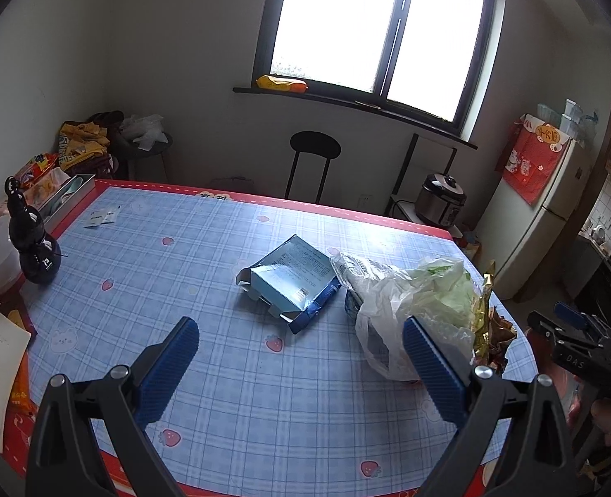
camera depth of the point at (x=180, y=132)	113.4 centimeters
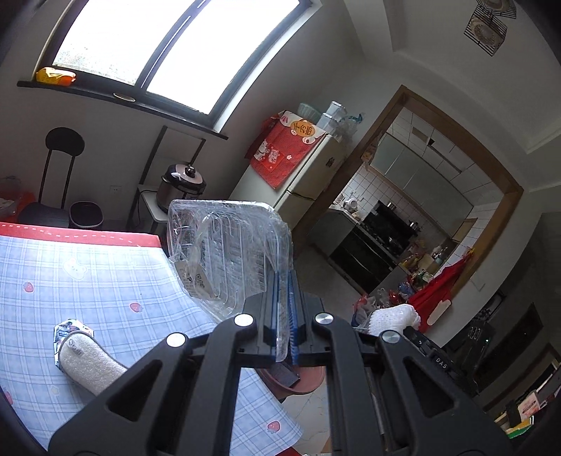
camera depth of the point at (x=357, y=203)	367.3 centimeters
